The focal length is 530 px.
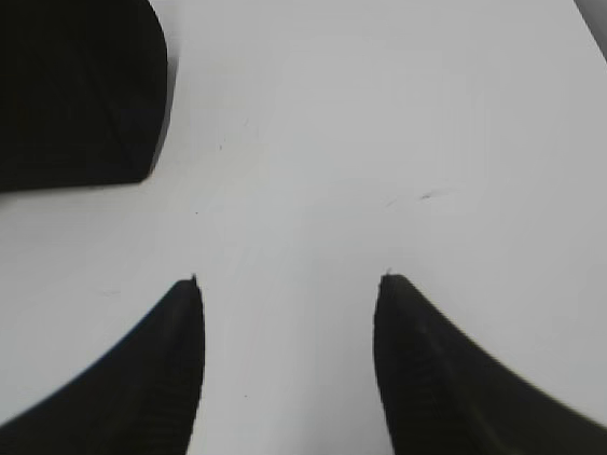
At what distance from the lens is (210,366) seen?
33.2cm

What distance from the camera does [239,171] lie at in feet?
1.35

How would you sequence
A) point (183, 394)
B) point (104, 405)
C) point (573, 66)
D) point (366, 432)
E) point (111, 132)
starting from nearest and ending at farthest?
point (104, 405) < point (183, 394) < point (366, 432) < point (111, 132) < point (573, 66)

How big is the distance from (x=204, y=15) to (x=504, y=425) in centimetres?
52.4

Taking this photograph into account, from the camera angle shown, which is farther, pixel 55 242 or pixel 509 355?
pixel 55 242

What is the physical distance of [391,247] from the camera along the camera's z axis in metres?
0.37

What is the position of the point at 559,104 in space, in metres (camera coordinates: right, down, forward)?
(0.207, -0.100, 0.432)

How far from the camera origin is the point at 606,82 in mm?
444

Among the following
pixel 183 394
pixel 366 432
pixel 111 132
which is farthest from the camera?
pixel 111 132

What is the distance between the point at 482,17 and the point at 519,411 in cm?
49.7

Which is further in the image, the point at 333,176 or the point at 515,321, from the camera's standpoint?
the point at 333,176

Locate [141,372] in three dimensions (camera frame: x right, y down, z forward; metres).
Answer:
(-0.024, 0.022, 0.081)

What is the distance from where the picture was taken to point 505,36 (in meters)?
0.48

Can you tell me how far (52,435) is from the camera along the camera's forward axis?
0.07m

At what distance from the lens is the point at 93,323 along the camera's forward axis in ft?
1.15

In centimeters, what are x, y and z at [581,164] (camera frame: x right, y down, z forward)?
(20.7, -4.7, 39.9)

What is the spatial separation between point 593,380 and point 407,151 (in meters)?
0.20

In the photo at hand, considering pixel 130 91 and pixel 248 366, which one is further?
pixel 130 91

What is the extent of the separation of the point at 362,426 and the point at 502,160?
0.22m

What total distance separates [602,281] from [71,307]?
34.9cm

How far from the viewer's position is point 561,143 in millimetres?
411

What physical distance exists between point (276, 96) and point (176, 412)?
387 millimetres

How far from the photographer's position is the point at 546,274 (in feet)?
1.16
